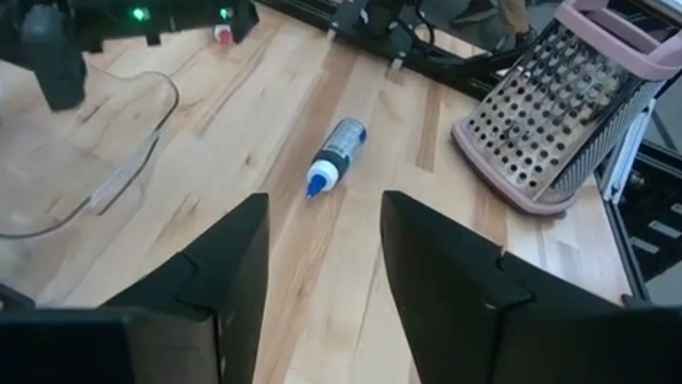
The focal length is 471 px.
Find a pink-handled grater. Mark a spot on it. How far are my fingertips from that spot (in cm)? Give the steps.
Where the fingertips would meet: pixel (331, 209), depth ≈ 11.0 cm
Pink-handled grater: pixel (575, 78), depth ≈ 47.0 cm
Forward = object depth - fingertip depth = 47.0 - 11.0 = 36.0 cm
Right of the fingertips ≈ 28.0 cm
Down from the fingertips ≈ -6.8 cm
Total distance = √(forward² + right² + down²) = √(36.0² + 28.0² + (-6.8)²) = 46.1 cm
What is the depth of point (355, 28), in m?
0.71
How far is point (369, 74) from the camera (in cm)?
67.5
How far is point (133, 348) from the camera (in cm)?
3.5
